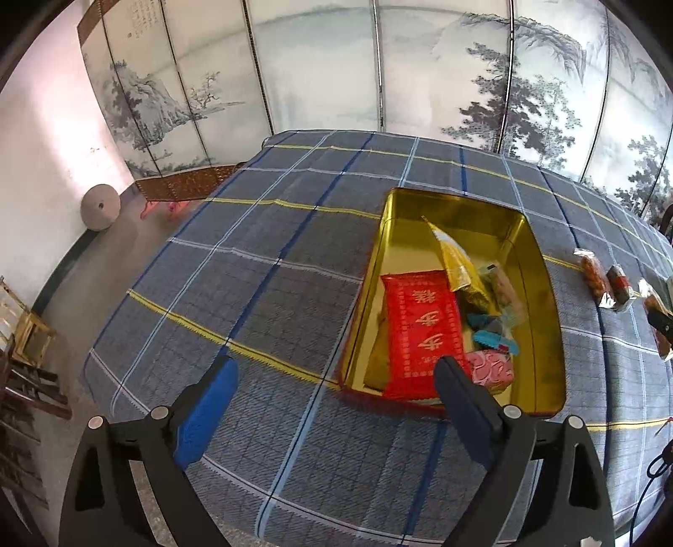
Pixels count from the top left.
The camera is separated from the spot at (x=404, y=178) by 15.4 inches.
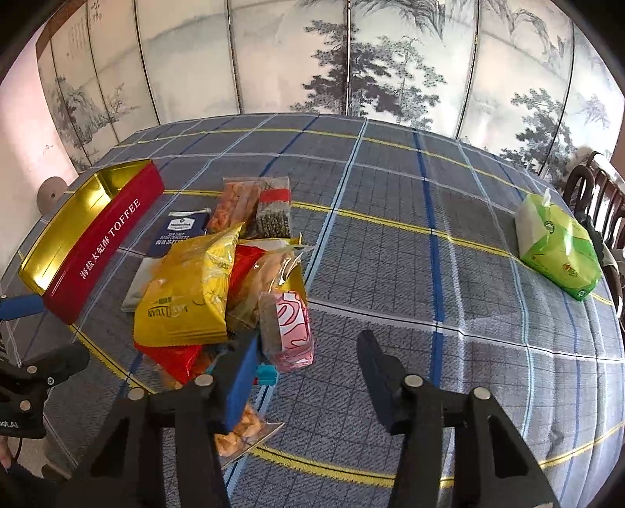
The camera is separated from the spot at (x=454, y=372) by 5.3 inches.
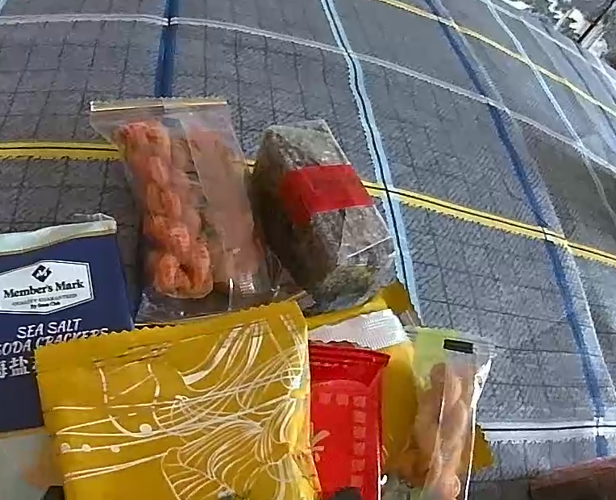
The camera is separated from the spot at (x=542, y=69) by 16.6 inches.
